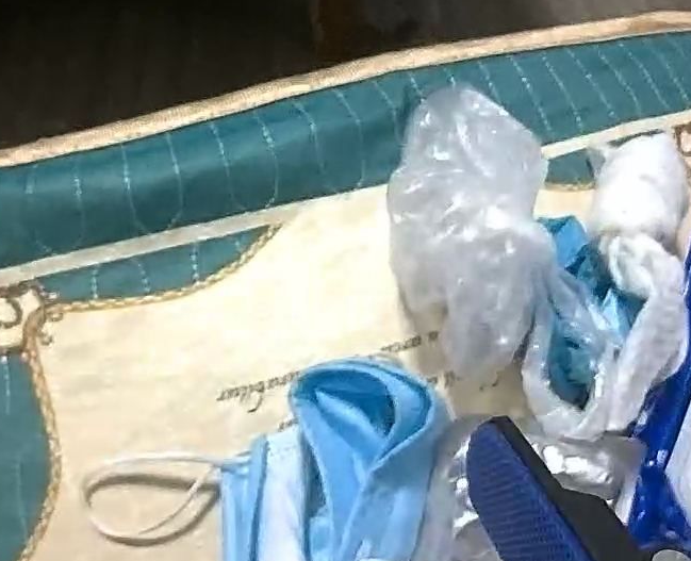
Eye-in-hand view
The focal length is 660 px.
Estimate how far from the lens the patterned cloth at 13,399 is. [meters] Just the number. 0.207
I need to know which is nearer the camera, pixel 465,0 or pixel 266,463. pixel 266,463
Estimate the extra distance from the camera to pixel 466,263 compared with pixel 575,532. [meters] Just the number. 0.111
Report the depth value at pixel 305,194. [meters] Just the number. 0.257
Could you estimate how far pixel 587,159 is from the camera (meters)? Just the number. 0.282
Quick one: depth of pixel 439,482 (meters)? Just the number. 0.185
How much distance lies between the patterned cloth at 13,399 and pixel 305,194, point to point (meters)? Just the number. 0.136
Can you estimate how far pixel 466,263 is from pixel 575,532 (meters)? Just the number. 0.118
